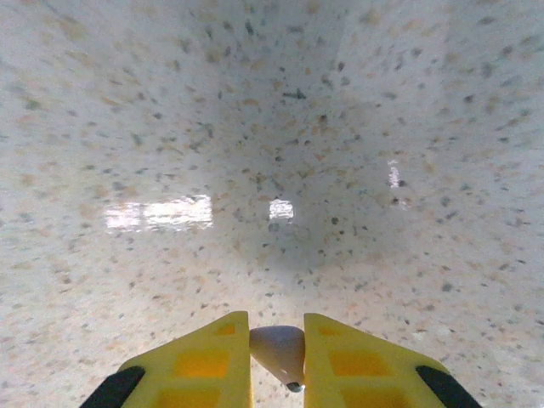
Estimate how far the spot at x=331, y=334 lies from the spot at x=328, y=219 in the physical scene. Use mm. Around 33 millimeters.
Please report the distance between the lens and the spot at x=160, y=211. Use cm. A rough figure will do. Around 10 centimeters.
